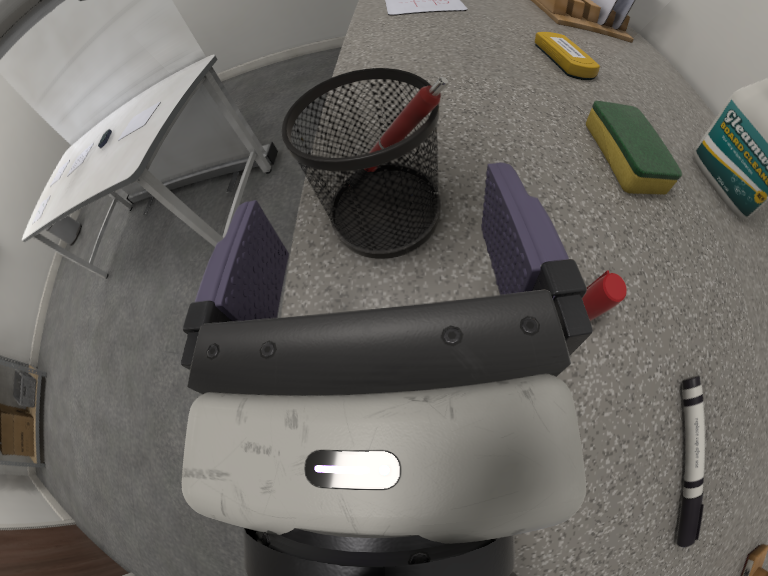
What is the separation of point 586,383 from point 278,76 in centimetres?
275.7

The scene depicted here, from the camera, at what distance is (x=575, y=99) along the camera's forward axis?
0.246m

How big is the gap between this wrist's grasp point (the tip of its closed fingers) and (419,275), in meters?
0.083

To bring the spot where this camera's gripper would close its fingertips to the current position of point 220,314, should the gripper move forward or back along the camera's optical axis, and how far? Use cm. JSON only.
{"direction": "back", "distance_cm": 3.5}

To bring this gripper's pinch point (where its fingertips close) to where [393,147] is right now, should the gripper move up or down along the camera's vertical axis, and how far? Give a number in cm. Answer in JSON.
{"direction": "up", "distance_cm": 2.6}

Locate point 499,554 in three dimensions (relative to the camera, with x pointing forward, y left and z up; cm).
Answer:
(4.1, -2.3, -5.3)

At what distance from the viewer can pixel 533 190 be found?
21.2 centimetres

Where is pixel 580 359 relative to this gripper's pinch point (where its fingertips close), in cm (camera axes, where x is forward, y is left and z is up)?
(3.7, -13.1, -7.9)

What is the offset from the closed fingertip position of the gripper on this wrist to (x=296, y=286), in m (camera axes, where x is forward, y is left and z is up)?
(0.086, 0.059, -0.032)

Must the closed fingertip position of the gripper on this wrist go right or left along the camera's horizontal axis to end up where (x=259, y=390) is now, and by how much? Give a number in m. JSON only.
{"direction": "left", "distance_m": 0.025}

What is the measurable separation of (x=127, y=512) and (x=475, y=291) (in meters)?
2.152

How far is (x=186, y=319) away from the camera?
0.085 m

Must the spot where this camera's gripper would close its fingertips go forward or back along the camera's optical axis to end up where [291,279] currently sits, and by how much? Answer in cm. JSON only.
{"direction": "forward", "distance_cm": 8.9}

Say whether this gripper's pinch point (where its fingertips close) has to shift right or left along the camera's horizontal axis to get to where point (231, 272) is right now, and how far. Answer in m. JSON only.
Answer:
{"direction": "left", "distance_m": 0.049}

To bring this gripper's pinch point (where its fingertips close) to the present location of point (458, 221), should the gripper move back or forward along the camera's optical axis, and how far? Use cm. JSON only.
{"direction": "forward", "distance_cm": 8.5}

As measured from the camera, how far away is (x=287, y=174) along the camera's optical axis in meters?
1.498

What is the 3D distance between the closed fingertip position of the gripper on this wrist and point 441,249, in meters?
0.090

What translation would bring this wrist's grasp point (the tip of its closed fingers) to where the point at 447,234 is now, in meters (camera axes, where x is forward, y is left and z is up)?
(0.082, -0.049, 0.005)

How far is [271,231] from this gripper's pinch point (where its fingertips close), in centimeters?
4.7

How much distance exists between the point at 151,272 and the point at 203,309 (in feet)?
6.282
